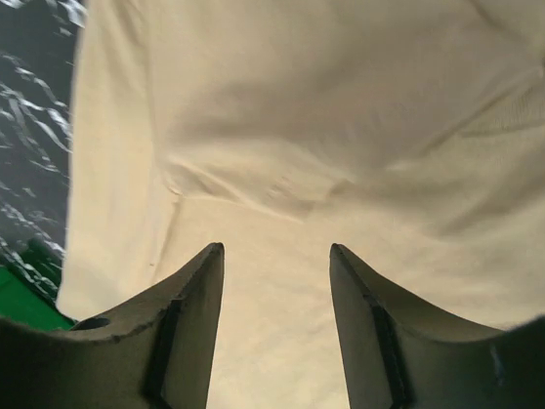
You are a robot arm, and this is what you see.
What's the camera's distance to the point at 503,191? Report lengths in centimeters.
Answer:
About 15.6 cm from the camera.
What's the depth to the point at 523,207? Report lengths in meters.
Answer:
I'd say 0.154 m.
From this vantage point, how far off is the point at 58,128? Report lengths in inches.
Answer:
It's about 12.7 in away.
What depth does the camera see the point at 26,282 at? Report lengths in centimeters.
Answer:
It's roughly 64.0 cm from the lens.
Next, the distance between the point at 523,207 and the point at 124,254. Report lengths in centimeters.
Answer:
33.9 cm
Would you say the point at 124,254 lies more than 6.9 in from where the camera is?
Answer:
yes
